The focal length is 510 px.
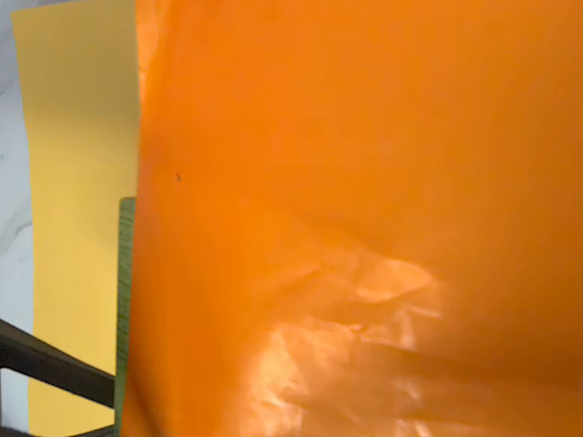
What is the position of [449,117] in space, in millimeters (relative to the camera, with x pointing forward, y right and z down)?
(82, 23, -14)

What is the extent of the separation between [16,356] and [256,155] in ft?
0.390

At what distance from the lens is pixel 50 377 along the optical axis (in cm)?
16.5

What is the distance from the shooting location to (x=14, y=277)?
38.1cm

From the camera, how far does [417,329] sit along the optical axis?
8.7cm

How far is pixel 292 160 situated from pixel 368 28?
0.95 inches

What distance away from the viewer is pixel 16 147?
367 mm

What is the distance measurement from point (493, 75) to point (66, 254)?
306 millimetres

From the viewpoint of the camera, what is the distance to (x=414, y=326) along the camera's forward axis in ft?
0.286

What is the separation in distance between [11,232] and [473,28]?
39.0 centimetres

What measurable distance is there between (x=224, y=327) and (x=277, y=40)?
0.053m

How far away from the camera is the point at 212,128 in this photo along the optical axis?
0.110 metres

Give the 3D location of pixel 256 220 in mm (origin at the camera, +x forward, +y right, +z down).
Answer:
(100, -7, 1)

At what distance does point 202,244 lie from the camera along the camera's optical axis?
0.110 meters

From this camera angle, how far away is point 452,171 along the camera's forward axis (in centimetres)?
8.3

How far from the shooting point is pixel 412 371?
0.289 ft

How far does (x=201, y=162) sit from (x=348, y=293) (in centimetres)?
4.4

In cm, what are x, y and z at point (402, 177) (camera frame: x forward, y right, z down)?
(8.7, 1.8, -0.6)
